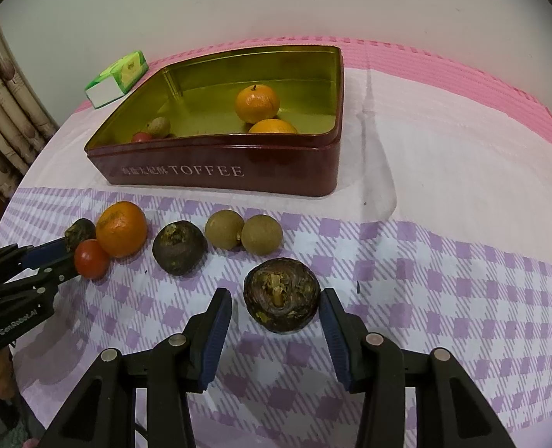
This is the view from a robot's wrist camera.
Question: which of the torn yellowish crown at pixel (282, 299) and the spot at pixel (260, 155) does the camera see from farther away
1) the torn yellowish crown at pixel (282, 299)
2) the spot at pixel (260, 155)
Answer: 2

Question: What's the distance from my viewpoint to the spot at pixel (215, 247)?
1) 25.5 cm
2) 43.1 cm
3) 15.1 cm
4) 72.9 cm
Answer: 3

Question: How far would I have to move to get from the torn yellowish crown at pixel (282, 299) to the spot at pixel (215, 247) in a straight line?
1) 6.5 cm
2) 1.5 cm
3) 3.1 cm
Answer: 1

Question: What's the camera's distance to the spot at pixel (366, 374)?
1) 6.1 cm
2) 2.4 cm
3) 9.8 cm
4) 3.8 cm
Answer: 1

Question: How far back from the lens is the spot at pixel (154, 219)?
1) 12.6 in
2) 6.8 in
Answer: 2

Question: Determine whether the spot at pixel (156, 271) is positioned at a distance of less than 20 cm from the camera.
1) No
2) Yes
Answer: 2

